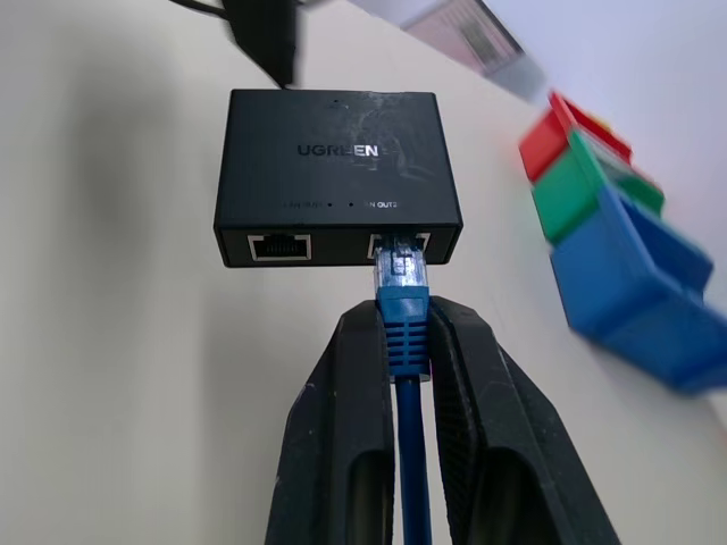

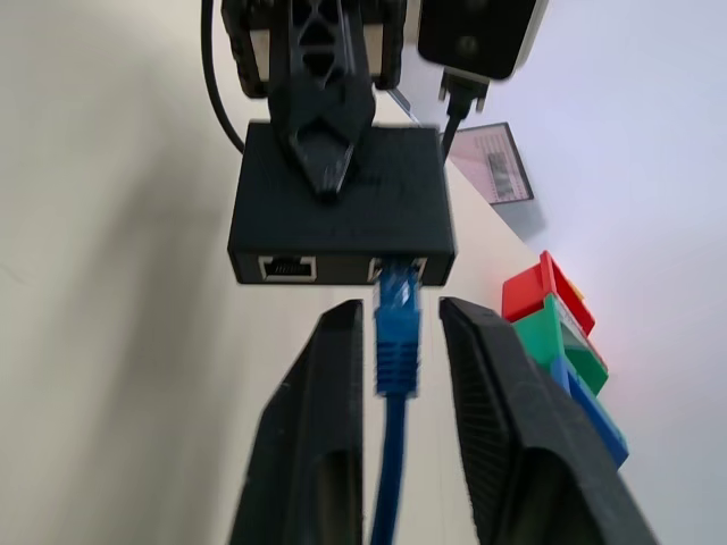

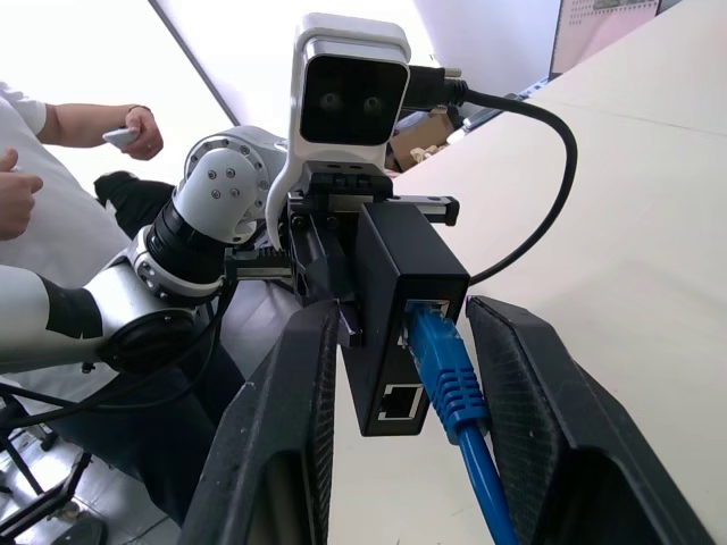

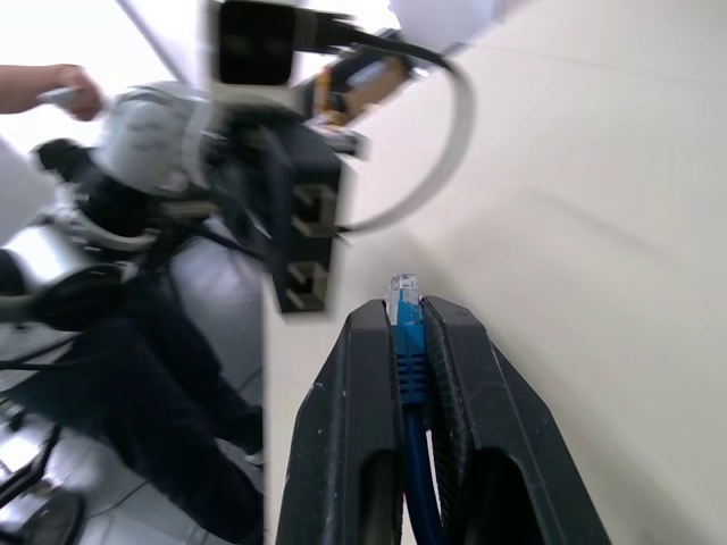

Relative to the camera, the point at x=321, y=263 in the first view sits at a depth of 12 centimetres.
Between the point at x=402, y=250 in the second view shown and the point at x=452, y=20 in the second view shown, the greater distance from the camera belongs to the point at x=452, y=20 in the second view shown.
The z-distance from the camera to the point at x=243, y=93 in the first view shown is 12 centimetres.
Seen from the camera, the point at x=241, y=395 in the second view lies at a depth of 23 centimetres.
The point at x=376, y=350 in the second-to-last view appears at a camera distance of 12 centimetres.
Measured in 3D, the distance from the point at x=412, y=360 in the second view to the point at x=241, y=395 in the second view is 16 centimetres.
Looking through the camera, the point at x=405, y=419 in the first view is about 9 centimetres away.
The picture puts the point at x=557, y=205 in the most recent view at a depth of 29 centimetres.
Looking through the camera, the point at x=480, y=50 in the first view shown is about 104 centimetres away.
